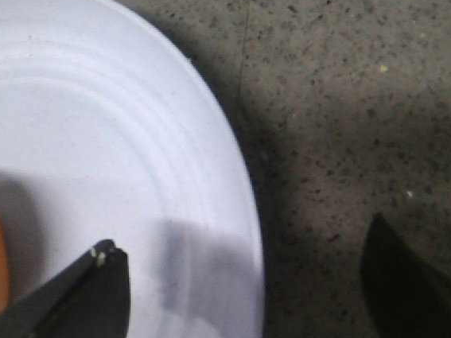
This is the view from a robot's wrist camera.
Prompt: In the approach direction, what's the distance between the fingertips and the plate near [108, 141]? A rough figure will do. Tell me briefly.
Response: Approximately 6cm.

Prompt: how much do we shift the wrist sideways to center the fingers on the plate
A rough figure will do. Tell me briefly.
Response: 6cm left to line up with the plate.

